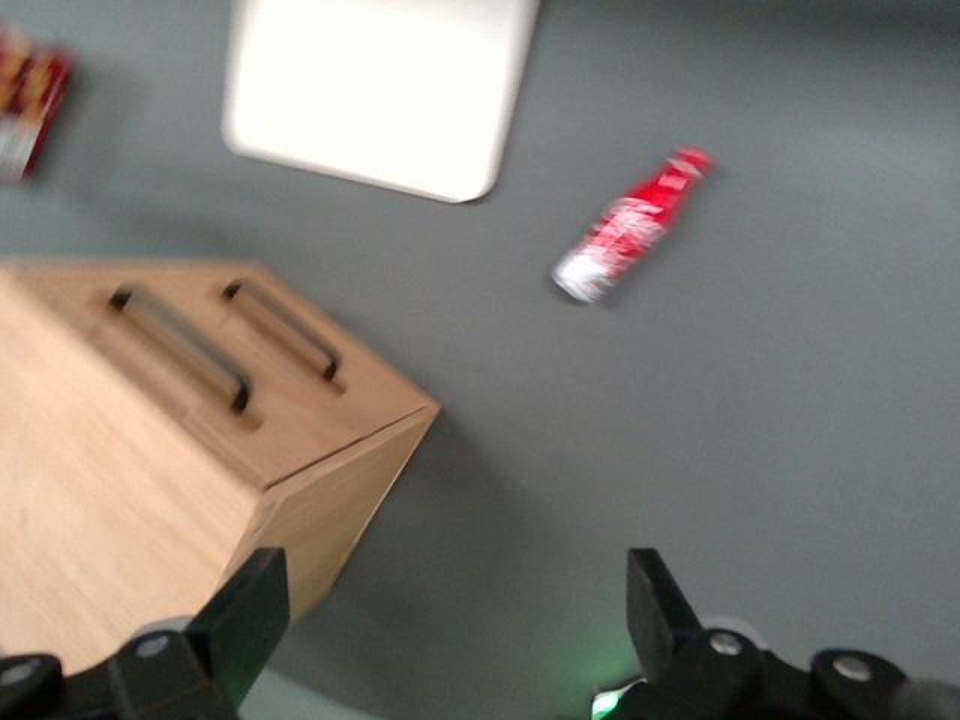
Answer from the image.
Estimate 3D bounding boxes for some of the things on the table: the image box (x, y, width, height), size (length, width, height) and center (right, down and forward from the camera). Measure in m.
1. red and white bottle: [552, 147, 160, 156]; [0.193, 0.060, 0.048]; [0.165, -0.145, 0.617] m

